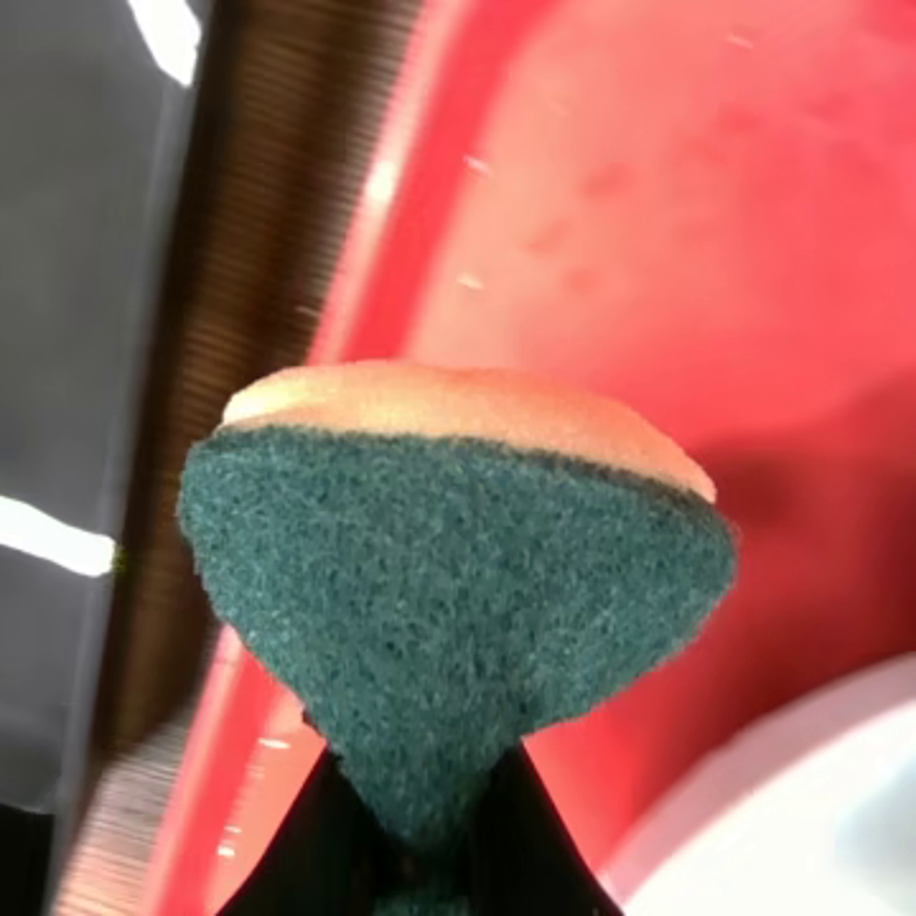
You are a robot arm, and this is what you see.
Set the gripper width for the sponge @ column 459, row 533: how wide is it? 4.5 centimetres
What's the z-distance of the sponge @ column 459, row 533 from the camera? 7.3 centimetres
